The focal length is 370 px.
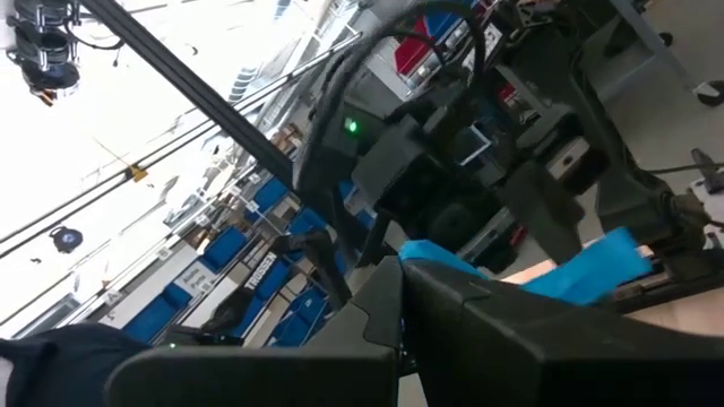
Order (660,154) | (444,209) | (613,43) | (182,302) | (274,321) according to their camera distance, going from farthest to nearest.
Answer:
(274,321) > (182,302) > (613,43) > (660,154) > (444,209)

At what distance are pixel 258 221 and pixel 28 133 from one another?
1829 mm

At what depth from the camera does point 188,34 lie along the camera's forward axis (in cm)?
356.5

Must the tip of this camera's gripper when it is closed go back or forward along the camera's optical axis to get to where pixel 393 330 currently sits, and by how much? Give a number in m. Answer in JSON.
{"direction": "back", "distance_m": 0.046}

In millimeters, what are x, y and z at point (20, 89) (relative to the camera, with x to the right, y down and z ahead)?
(-2398, -813, 2534)

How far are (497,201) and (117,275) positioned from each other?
3.84m

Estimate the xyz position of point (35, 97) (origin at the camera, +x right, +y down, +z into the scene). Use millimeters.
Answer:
(-2389, -788, 2634)

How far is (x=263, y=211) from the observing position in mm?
3561

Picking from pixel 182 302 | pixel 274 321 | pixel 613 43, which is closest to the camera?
pixel 613 43

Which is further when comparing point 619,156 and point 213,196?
point 213,196

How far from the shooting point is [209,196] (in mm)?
3664

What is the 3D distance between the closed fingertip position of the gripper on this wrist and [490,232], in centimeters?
14.0

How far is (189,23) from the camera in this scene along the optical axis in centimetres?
350.8

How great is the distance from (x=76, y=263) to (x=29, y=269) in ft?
1.05

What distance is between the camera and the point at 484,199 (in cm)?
23.0

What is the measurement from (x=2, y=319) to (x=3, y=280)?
0.31 m

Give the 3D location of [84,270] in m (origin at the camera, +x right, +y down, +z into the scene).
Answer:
(-2.473, 0.575, 3.201)

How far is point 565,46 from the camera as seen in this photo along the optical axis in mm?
448

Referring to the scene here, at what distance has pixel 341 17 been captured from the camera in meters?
4.72

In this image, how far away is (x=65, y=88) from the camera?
8.435 ft

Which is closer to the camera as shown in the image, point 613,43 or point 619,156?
point 619,156

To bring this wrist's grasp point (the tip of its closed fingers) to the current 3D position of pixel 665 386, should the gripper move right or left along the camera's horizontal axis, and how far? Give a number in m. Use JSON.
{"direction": "right", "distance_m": 0.017}

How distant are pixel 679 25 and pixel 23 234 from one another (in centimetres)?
477.7

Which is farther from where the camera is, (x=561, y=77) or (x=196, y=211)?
(x=196, y=211)

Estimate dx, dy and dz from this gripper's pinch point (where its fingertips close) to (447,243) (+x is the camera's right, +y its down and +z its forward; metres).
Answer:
(0.044, 0.006, 0.129)

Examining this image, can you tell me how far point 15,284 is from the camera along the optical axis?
3.02 meters
